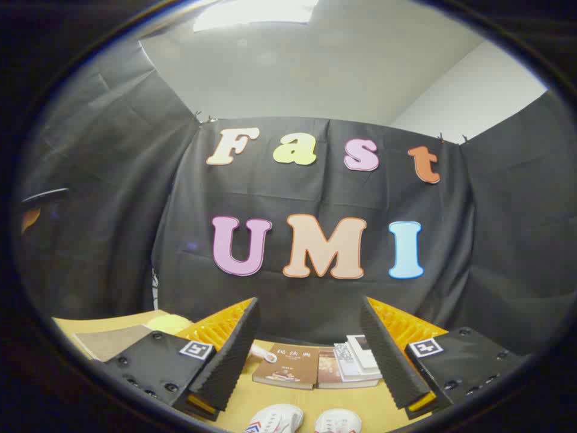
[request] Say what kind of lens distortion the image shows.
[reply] Wide-angle fisheye distortion.
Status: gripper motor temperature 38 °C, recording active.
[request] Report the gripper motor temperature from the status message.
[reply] 38 °C.
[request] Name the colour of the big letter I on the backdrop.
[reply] The letter I is light blue.
[request] What is the depth value of the brown book seen at x=287, y=365, in cm? Digits only.
[reply] 42.4
[request] Depth of the point at x=254, y=177 from the viewer, in cm? Digits only.
[reply] 111.8
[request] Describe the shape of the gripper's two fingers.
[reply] They are wedge-shaped, tapering towards their tips.
[request] Give me the depth of the point at x=240, y=126. [cm] Digits only.
[reply] 130.6
